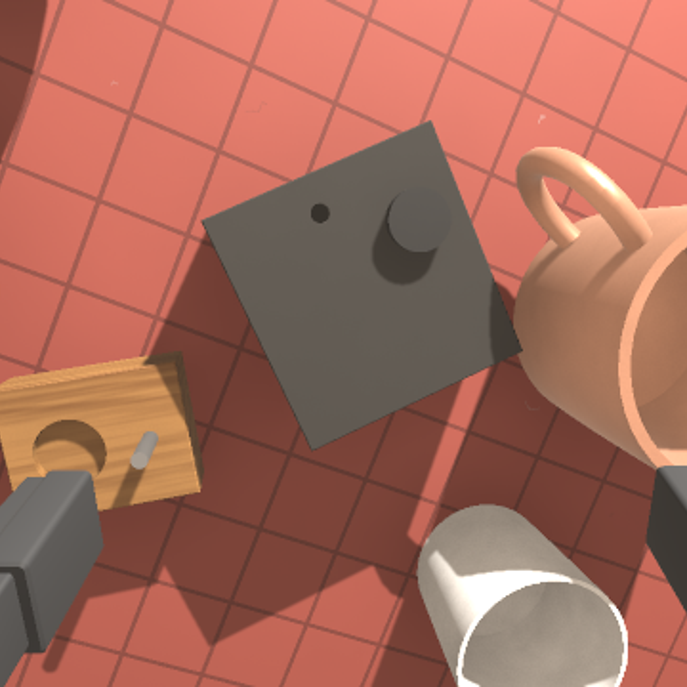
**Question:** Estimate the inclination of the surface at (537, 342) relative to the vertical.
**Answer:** about 1°

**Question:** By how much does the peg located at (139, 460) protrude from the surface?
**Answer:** about 3 centimetres

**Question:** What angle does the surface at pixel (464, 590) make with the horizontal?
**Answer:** about 88°

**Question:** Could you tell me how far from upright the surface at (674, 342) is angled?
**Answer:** about 90°

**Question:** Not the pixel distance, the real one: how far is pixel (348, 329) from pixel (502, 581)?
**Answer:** about 11 centimetres

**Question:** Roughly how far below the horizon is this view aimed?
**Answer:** about 79°

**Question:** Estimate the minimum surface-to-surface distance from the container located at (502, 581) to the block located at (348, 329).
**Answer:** about 7 centimetres

